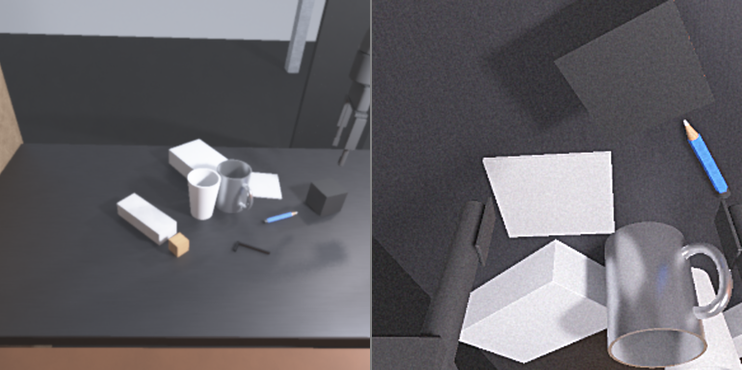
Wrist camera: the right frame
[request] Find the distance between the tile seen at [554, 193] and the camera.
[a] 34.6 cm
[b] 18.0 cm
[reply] a
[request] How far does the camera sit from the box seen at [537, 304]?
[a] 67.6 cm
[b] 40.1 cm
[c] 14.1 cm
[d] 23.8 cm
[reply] b
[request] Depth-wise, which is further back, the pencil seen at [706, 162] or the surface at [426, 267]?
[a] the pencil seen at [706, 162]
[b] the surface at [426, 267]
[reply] b
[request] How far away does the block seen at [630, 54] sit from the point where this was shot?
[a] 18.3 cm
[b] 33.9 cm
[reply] a
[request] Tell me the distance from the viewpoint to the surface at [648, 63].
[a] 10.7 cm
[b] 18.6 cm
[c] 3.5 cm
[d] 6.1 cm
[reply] b
